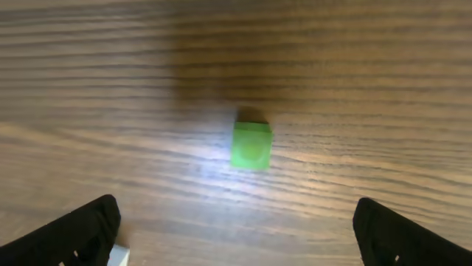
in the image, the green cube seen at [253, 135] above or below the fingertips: above
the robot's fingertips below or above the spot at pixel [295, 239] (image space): above
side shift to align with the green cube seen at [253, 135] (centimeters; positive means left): -1.1
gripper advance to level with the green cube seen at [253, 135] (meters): 0.072
